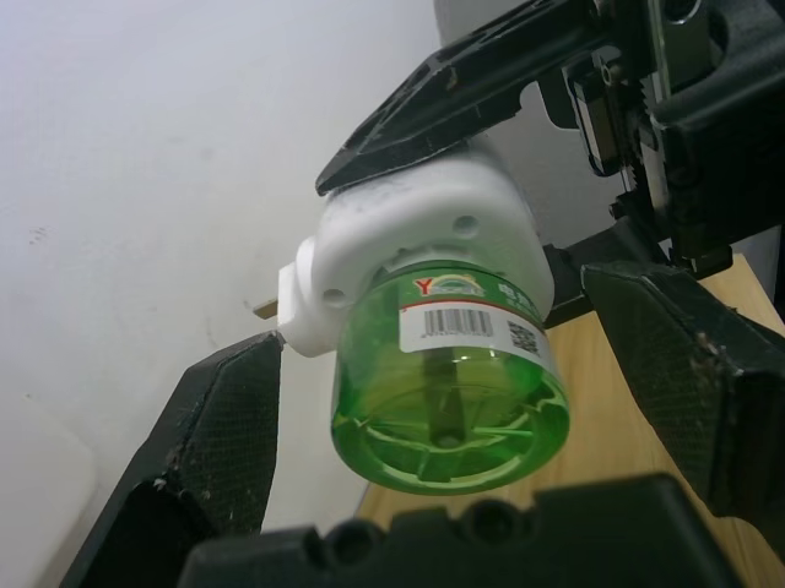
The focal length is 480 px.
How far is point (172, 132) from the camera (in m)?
0.284
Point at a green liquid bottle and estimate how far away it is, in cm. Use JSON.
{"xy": [461, 419], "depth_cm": 9.0}
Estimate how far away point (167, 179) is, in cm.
28.4
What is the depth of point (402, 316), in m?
0.090
